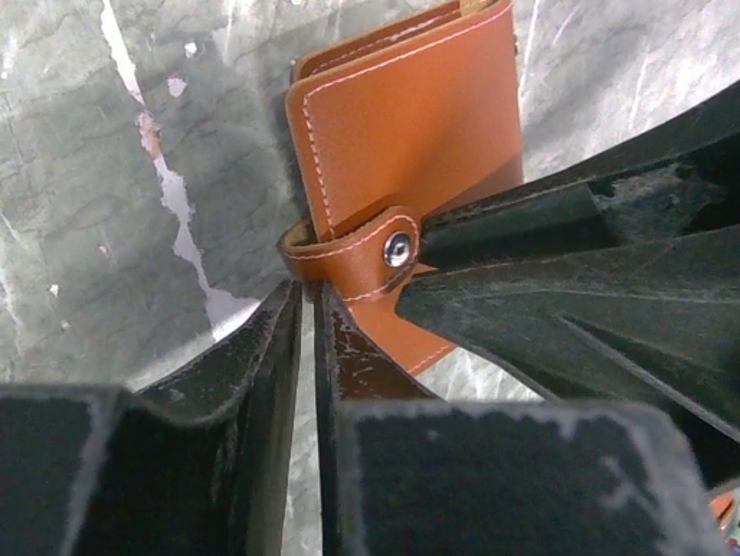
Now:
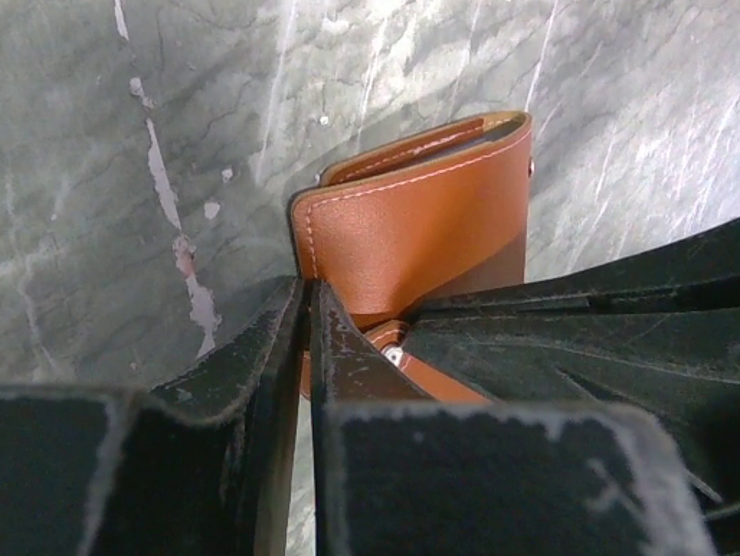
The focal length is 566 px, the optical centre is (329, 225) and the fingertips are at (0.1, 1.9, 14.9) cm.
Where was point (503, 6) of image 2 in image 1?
out of view
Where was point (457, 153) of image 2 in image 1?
[434, 29]
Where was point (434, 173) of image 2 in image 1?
[415, 51]
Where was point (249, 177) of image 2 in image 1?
[216, 55]
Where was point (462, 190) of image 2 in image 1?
[446, 69]
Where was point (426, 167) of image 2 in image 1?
[407, 45]
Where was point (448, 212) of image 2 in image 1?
[435, 94]
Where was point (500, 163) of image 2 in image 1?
[479, 39]
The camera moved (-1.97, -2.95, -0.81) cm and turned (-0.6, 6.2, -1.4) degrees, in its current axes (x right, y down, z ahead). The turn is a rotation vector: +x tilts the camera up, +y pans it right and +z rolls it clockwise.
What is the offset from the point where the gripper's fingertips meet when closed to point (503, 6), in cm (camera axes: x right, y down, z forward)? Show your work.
In image 1: out of view, so can't triangulate
Depth ≈ 16.9 cm
Right of the camera = (x - centre x) · depth / focal length = (503 - 329) · 16.9 / 566 = 5.2 cm
Down from the camera = (y - centre y) · depth / focal length = (6 - 225) · 16.9 / 566 = -6.5 cm
From the fingertips = (right, down, depth) - fingertips = (5.2, -6.5, 16.9) - (0.1, 1.9, 14.9) = (5.1, -8.4, 2.0) cm
Would closing now pinch that exact spot? no
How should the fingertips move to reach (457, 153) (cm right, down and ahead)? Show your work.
In image 1: (434, 29)
Lens distortion: small
With the camera's turn undone = (434, 29) rotated by (0.6, -6.2, 1.4) degrees = (377, 27)
Parallax in y = 27 - 153 = -126 px
Pixels from centre = 27 - 225 = -198 px
Depth = (focal length · move down - pixels from centre · move ahead) / parallax = (566 · (-2.95) - (-198) · (-0.81)) / (-126) = (-1669.7 - 160.38) / (-126) = -1830.08 / (-126) = 14.5 cm
Right of the camera = (x - centre x) · depth / focal length = (457 - 329) · 14.5 / 566 = 3.3 cm
Down from the camera = (y - centre y) · depth / focal length = (153 - 225) · 14.5 / 566 = -1.8 cm
From the fingertips = (right, down, depth) - fingertips = (3.3, -1.8, 14.5) - (0.1, 1.9, 14.9) = (3.2, -3.7, -0.4) cm
Would closing now pinch that exact spot? no
